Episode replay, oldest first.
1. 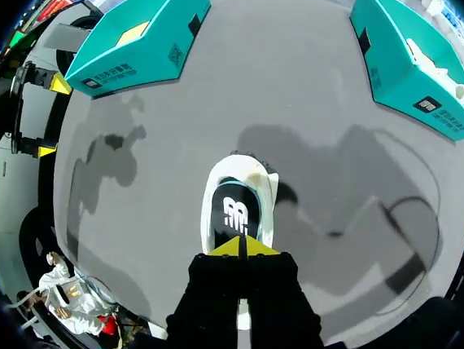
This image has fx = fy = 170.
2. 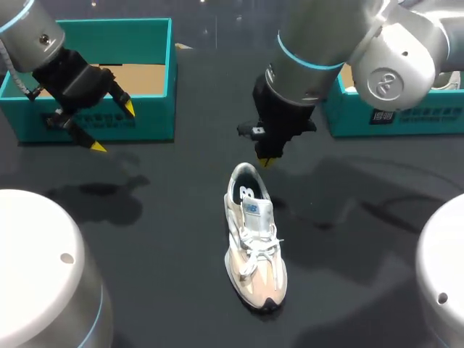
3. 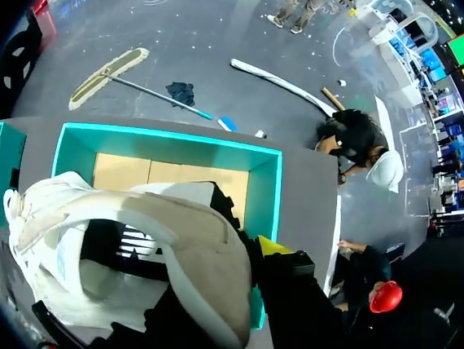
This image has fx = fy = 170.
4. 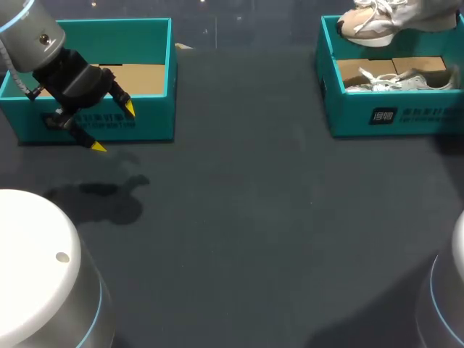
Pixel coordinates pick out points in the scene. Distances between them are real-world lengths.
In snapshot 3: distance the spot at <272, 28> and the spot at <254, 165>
Around 88.2 inches
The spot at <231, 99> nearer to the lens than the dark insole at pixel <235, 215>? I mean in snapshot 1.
No
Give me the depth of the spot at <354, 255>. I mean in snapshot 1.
Around 8.7 inches
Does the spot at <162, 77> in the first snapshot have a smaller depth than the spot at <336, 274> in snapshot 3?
Yes
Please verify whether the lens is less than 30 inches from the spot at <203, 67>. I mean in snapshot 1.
Yes
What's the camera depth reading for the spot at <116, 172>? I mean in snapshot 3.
Around 12.2 inches
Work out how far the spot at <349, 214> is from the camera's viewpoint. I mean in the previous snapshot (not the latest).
Around 55.6 inches
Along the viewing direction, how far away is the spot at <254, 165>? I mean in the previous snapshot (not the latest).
Around 12.3 inches
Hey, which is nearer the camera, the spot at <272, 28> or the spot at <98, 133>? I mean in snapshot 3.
The spot at <98, 133>
